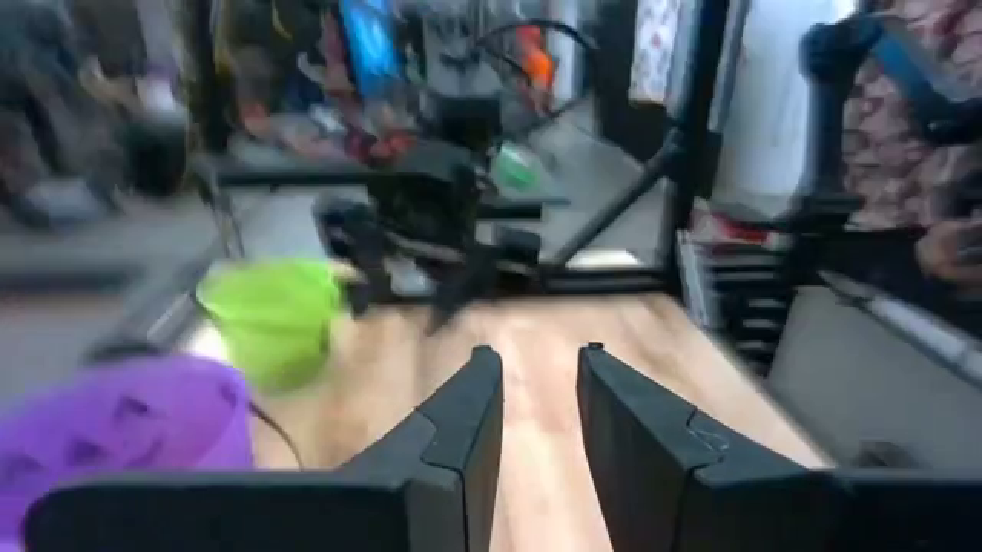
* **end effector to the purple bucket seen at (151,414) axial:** 10 inches
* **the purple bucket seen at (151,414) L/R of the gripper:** Left
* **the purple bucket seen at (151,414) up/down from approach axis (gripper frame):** 8 inches down
